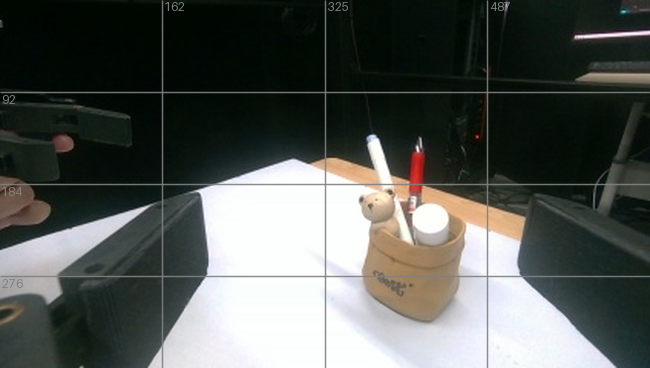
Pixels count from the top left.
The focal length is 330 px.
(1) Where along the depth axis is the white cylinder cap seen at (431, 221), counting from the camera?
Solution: approximately 0.237 m
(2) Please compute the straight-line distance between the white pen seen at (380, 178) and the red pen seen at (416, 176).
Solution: approximately 0.032 m
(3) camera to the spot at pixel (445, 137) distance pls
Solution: approximately 1.544 m
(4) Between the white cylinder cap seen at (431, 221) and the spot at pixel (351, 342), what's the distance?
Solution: approximately 0.116 m
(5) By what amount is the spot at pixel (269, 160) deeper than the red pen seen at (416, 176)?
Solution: approximately 1.127 m
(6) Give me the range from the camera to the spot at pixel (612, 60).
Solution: approximately 1.292 m
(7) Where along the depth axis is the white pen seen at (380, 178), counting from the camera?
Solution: approximately 0.305 m
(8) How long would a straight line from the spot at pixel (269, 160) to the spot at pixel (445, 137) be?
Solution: approximately 0.813 m
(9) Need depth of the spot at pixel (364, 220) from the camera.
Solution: approximately 0.444 m
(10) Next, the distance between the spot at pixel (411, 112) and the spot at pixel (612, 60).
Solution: approximately 0.778 m
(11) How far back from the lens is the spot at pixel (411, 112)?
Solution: approximately 1.498 m
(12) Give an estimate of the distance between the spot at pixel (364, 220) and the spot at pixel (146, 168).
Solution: approximately 0.956 m
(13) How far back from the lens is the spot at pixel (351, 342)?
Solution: approximately 0.263 m
